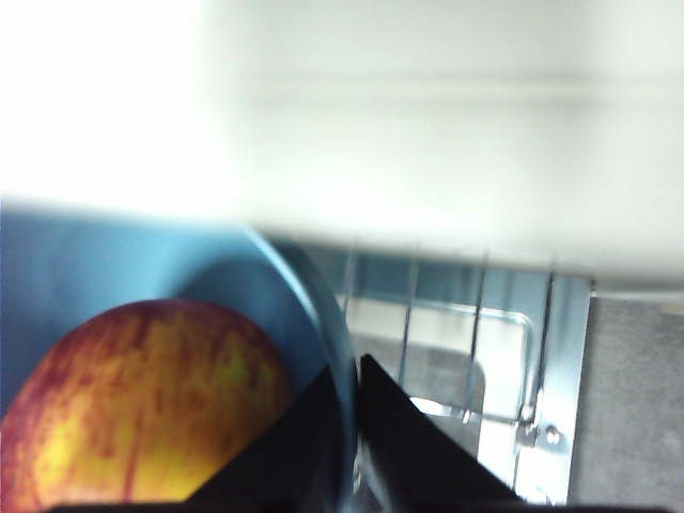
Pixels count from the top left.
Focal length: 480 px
is the camera less than 9 inches away from the apple at pixel <140, 410>
Answer: yes
Looking from the camera, how much further away is the point at <241, 275> than the point at <464, 464> in inches? Digits only.
Answer: 2.5
Estimate how far from the lens the point at <435, 375> is. Answer in inches. Digits only.
Answer: 9.2
How much distance lies between the point at <464, 464> and the apple at pixel <140, 410>, point to point in inches? Digits only.
Answer: 2.5
Kindly provide the distance between the point at <302, 333> and the point at <432, 357>. Answer in inches. Digits only.
Answer: 4.8
Quick one: depth of the point at <302, 333> in inches? Digits only.
Answer: 5.1
From this vantage point, how far off is the point at <432, 357> in inches? Digits only.
Answer: 9.3
